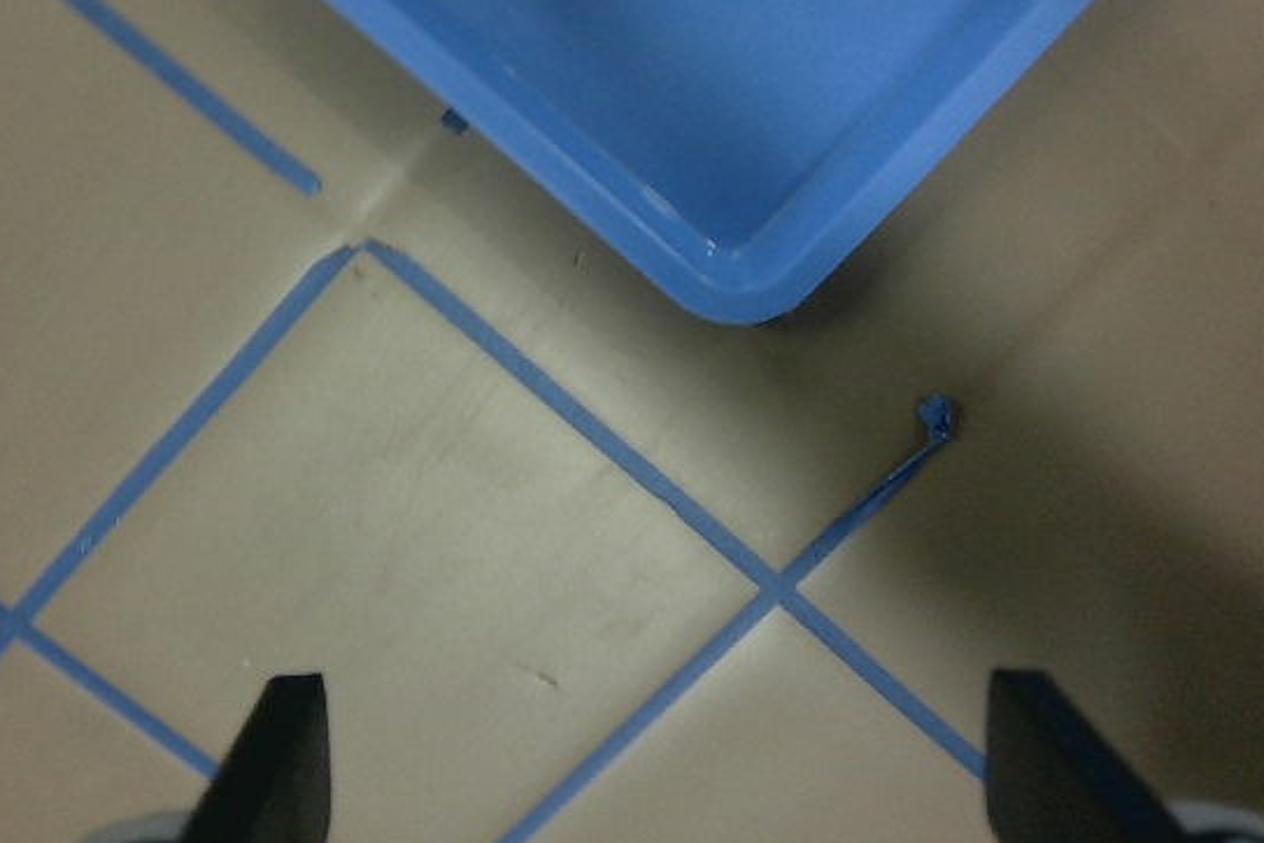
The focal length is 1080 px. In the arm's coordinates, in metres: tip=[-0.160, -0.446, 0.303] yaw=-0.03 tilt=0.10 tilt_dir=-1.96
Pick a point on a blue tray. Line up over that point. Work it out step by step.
Blue tray: pixel (725, 71)
Spot straight below the gripper: (638, 278)
Gap right in the image: about 0.035 m
Gap up in the image: about 0.087 m
Image right, in the arm's axes = (cos(yaw), sin(yaw)) = (cos(-0.03), sin(-0.03)) = (1.000, -0.030)
Image up, in the arm's axes = (-sin(yaw), cos(yaw)) = (0.030, 1.000)
Move = gap right * image right + gap up * image up = 0.035 * (1.000, -0.030) + 0.087 * (0.030, 1.000) = (0.038, 0.086) m
New position = tip + move = (-0.160, -0.446) + (0.038, 0.086) = (-0.122, -0.360) m
Length of the move = sqrt(0.038^2 + 0.086^2) = 0.094 m
Lined up already (within 0.02 m)? 0.094 >= 0.02, so no
